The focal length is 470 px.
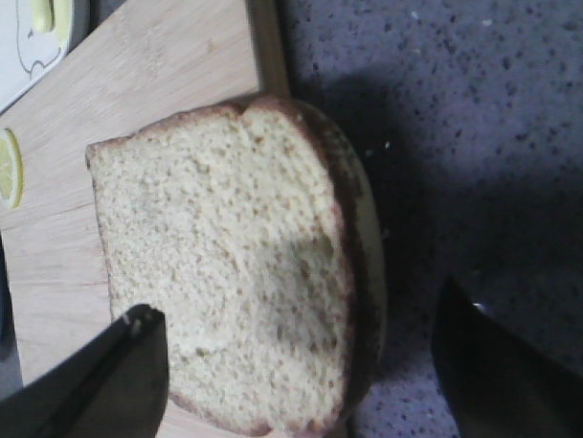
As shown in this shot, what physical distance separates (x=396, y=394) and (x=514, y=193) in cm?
7.7

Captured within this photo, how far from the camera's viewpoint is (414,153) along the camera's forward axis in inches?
5.78

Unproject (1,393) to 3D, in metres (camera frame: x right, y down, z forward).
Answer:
(-0.296, 0.178, 0.487)

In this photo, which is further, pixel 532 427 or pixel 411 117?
pixel 411 117

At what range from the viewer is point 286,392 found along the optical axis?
0.478 ft

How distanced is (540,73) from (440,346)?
0.241 ft

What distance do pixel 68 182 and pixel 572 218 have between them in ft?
0.866

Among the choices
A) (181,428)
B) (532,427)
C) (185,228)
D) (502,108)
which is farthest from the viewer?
(181,428)

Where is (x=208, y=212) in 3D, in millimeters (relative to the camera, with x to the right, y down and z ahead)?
(-29, -2, 164)

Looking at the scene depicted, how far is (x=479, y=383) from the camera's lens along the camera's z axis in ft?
0.301

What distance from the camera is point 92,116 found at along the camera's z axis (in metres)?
0.255

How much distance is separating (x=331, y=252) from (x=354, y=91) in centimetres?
6.1

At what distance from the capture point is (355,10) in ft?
0.511

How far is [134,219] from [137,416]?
0.115 m

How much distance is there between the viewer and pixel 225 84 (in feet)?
0.588

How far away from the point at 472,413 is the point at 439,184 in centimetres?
6.8

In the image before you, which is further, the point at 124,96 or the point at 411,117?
the point at 124,96

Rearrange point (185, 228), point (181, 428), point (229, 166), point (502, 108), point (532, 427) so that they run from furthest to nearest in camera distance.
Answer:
point (181, 428)
point (185, 228)
point (229, 166)
point (502, 108)
point (532, 427)

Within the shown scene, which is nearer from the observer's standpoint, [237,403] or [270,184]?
[270,184]

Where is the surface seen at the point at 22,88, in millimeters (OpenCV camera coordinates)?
(-186, -90, 324)

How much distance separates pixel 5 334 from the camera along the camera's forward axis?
1.485 feet

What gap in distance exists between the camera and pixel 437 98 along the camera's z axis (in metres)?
0.140

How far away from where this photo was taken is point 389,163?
0.502ft
